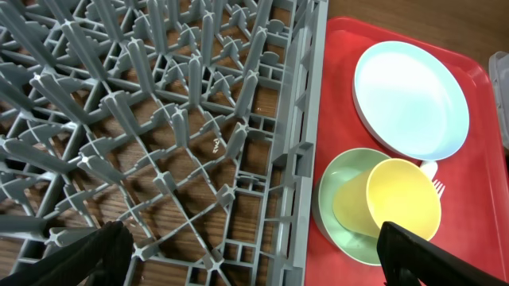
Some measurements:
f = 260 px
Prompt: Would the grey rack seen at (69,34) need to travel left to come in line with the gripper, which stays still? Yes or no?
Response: no

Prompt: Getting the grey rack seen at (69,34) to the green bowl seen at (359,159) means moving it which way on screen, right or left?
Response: right

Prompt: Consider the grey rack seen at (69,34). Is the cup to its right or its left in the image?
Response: right

